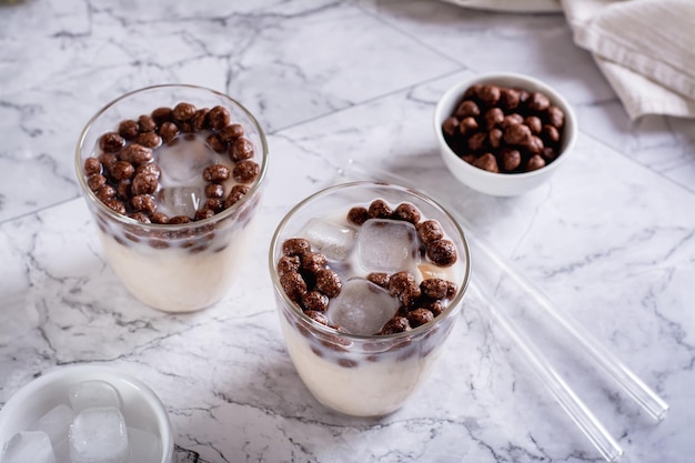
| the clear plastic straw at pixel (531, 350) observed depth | 58.7 cm. |
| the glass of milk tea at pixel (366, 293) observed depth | 51.8 cm. |
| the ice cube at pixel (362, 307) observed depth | 51.4 cm. |
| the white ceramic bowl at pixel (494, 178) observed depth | 62.3 cm. |
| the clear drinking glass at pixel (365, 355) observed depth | 50.0 cm. |
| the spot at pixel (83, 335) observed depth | 58.8 cm. |
